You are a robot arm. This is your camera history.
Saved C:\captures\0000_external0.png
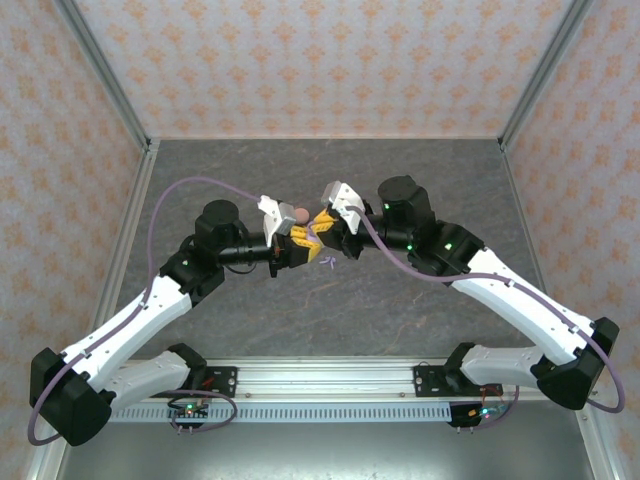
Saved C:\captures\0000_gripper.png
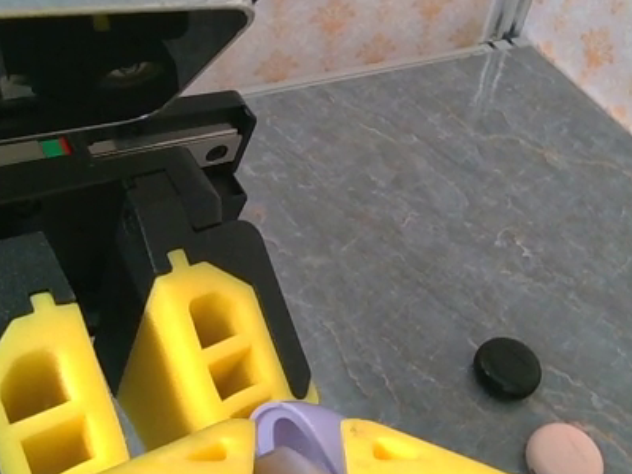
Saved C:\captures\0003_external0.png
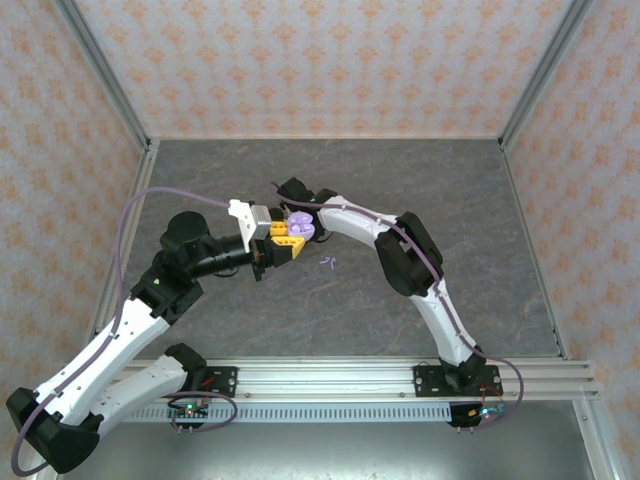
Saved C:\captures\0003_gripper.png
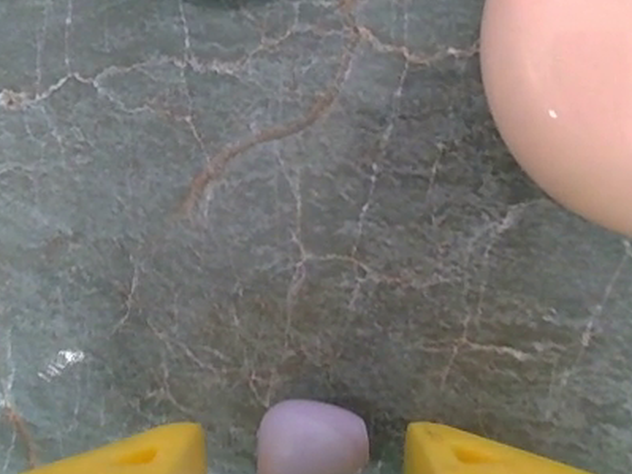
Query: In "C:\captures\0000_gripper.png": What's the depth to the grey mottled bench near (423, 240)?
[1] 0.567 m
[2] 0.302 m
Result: 1
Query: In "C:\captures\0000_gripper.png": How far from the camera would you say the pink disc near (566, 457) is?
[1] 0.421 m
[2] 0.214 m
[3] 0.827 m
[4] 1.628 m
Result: 1
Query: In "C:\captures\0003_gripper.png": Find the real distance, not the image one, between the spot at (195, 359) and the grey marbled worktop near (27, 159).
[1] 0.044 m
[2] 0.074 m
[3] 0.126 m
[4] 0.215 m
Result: 1
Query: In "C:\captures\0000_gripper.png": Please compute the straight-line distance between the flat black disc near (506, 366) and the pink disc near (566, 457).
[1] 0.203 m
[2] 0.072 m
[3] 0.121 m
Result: 2
